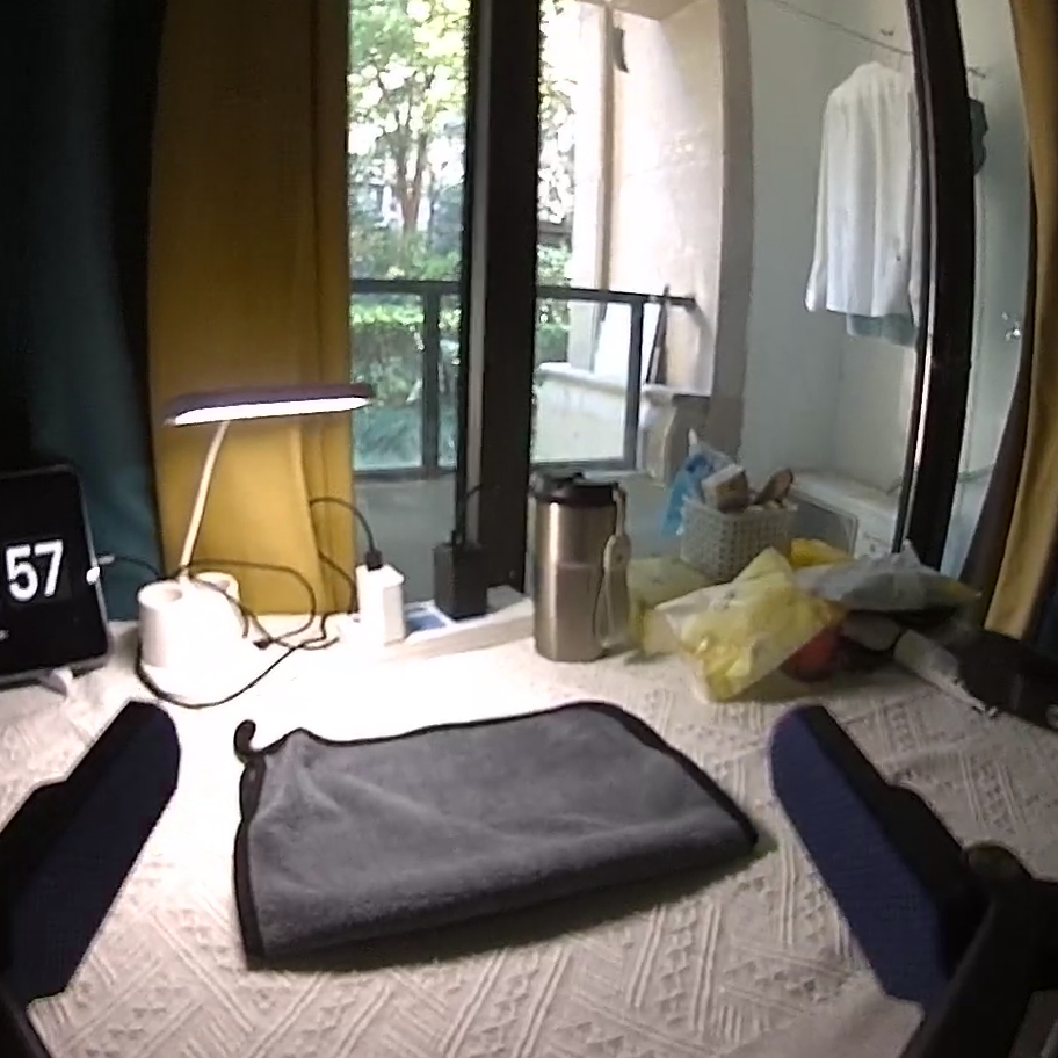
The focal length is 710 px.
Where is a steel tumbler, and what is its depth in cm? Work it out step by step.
Location: (577, 567)
Edge pixels: (580, 472), (580, 662)
Span in pixels = 662 - 472 = 190 px
Physical span ≈ 17.3 cm
Depth = focal length · physical span / span in pixels = 710 · 17.3 / 190 = 64.6 cm
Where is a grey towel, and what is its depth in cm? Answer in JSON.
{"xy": [487, 823], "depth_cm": 40.1}
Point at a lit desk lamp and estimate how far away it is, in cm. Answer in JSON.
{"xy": [181, 635], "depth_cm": 56.1}
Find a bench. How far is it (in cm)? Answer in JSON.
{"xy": [429, 1037], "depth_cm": 25.9}
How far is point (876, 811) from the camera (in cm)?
7.6
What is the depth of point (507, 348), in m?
0.778
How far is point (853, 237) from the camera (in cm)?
172.6
